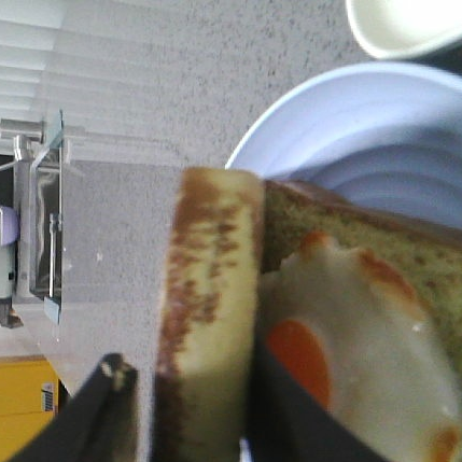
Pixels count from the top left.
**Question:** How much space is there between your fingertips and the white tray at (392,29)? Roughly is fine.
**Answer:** about 14cm

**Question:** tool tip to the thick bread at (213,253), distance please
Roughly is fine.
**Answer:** about 3cm

